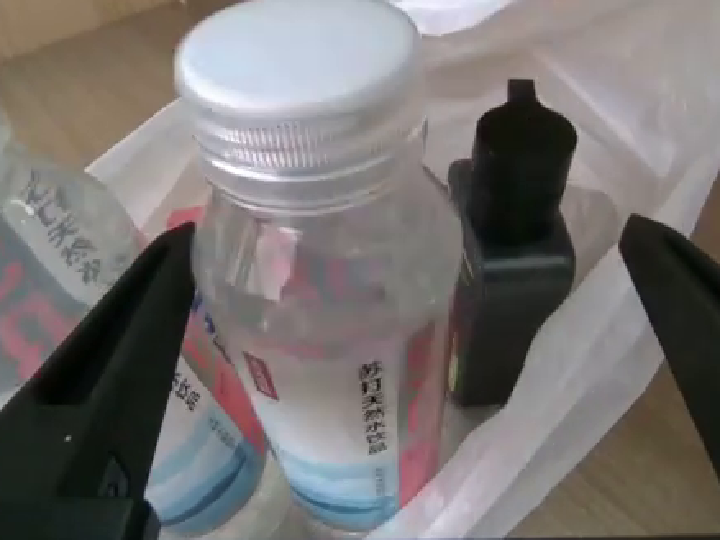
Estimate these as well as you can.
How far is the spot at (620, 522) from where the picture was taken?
It's roughly 0.204 metres from the lens.

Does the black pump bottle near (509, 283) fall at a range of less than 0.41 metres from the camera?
yes

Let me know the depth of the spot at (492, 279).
About 0.169 metres.

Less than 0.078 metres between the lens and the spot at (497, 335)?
no

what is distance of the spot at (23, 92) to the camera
Approximately 0.428 metres.

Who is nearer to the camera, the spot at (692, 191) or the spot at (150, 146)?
That's the spot at (692, 191).

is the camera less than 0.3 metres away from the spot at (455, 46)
yes

